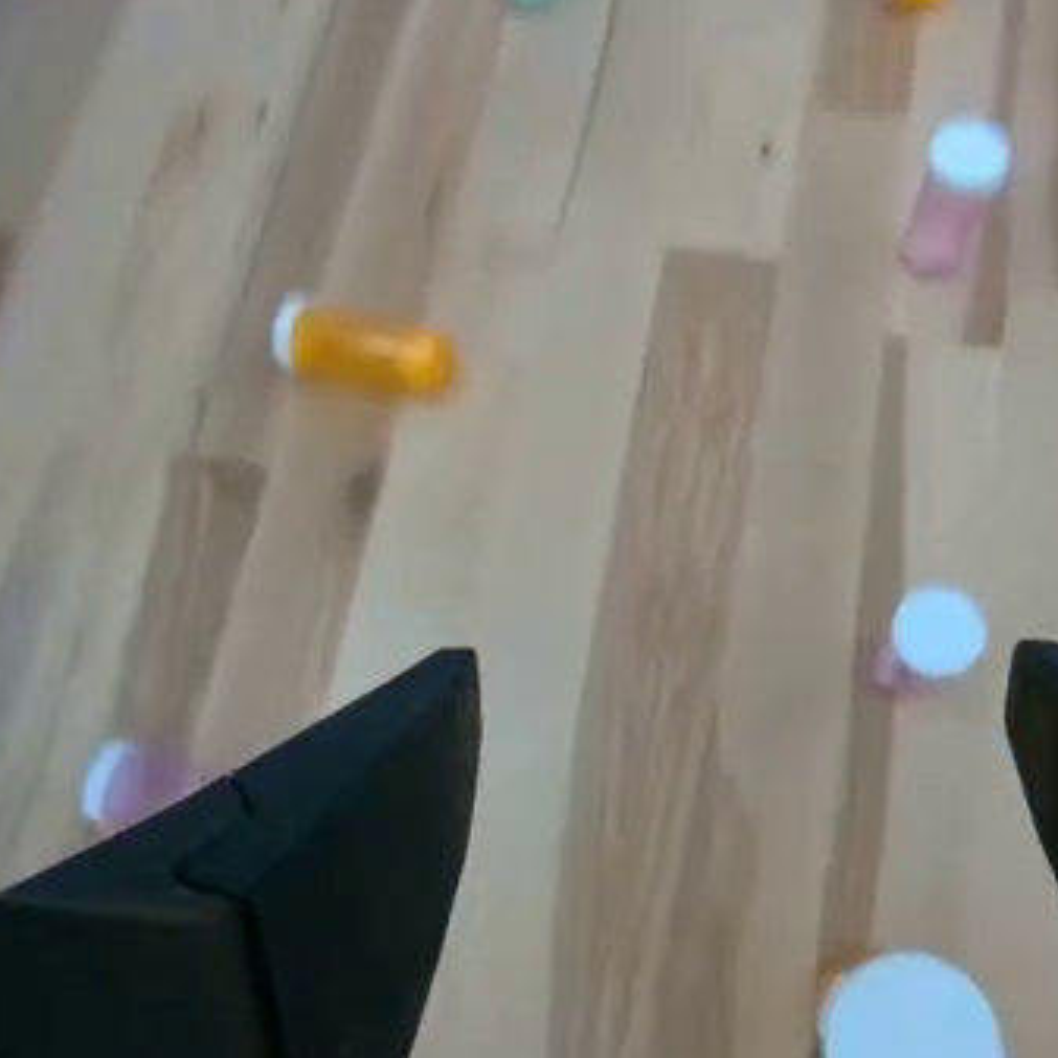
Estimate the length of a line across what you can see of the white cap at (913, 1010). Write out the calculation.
True size ≈ 4.3 cm
Edge pixels: (824, 1010), (990, 1010)
Size in pixels = 990 − 824 = 166 px
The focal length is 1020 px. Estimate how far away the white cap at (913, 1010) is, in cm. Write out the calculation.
Distance from the camera = focal length × true size / size in pixels = 1020 × 4.3 / 166 = 26.4 cm
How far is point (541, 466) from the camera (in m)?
0.379
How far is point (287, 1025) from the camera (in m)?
0.064
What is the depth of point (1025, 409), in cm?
38.1
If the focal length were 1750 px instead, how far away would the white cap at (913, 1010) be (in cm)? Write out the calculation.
Distance from the camera = focal length × true size / size in pixels = 1750 × 4.3 / 166 = 45.3 cm
